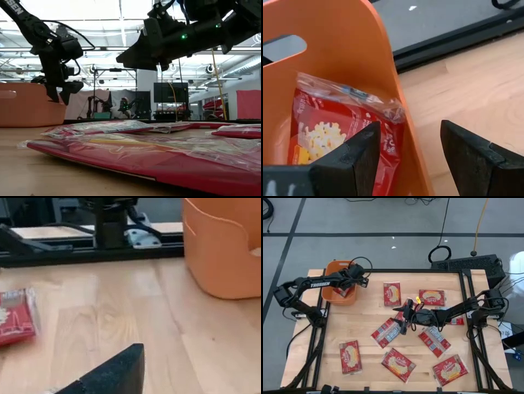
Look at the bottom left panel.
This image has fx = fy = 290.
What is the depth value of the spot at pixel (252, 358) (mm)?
295 mm.
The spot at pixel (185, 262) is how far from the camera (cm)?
48.8 cm.
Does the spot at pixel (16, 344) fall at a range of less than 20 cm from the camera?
No.
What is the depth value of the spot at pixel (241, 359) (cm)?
29.5 cm.
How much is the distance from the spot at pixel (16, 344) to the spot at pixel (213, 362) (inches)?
8.3 in.
